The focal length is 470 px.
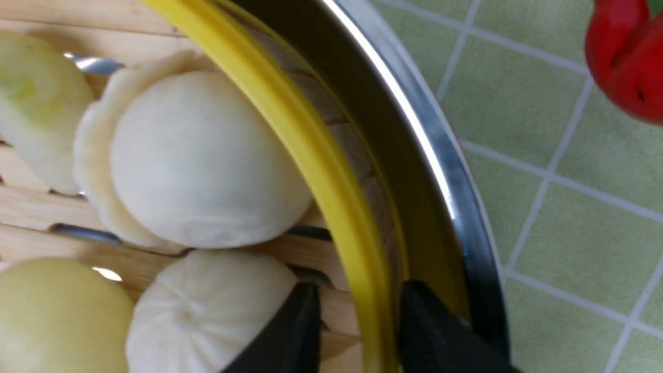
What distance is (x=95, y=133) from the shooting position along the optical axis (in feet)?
0.374

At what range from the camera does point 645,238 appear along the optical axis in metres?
0.168

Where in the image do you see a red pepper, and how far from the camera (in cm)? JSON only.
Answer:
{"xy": [627, 56], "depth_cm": 14.3}

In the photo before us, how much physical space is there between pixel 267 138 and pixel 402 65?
32 millimetres

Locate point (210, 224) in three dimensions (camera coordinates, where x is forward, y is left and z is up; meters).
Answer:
(0.105, 0.029, -0.007)

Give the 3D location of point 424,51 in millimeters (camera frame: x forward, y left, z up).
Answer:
(176, -31, 54)

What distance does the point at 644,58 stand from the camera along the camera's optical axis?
137mm

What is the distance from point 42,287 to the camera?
0.124 meters

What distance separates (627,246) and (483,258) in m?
0.096

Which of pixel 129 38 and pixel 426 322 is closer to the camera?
pixel 426 322

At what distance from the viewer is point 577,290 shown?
6.83 inches

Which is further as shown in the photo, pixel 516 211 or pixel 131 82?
pixel 516 211

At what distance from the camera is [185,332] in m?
0.106

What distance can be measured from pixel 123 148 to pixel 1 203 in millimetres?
73

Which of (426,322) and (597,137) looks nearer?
(426,322)

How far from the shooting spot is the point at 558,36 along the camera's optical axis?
16.7 cm

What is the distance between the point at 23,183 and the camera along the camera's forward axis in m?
0.146
